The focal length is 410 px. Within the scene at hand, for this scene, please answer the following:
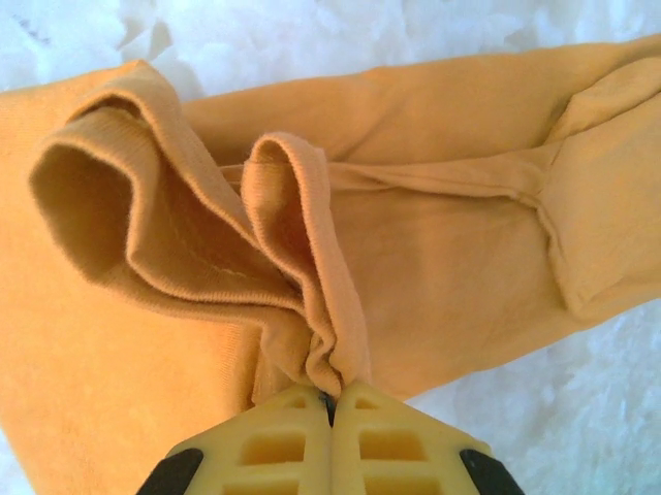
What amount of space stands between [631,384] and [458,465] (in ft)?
1.174

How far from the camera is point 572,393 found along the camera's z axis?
0.987 ft

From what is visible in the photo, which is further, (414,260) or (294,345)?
(414,260)

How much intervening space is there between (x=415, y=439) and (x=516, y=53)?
8.73 inches

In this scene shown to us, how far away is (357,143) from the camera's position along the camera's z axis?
0.607ft

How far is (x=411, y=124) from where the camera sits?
7.61 inches

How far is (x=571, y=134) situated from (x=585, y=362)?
173 millimetres

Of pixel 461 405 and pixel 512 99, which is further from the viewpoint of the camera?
pixel 461 405

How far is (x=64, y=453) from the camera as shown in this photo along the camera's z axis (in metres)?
0.122

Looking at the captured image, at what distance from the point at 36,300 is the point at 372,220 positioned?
0.442 ft

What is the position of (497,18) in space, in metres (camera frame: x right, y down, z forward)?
(0.087, -0.122, 0.210)

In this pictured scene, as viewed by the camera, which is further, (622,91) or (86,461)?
(622,91)

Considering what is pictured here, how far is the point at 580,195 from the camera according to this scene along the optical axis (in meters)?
0.229

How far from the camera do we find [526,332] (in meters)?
0.253

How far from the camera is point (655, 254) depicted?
0.273 m

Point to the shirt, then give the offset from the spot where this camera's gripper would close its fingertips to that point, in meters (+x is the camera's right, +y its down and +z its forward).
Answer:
(434, 237), offset (0.053, -0.043, 0.116)

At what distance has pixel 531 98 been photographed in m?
0.219

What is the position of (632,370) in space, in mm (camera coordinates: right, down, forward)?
(242, 96, 322)
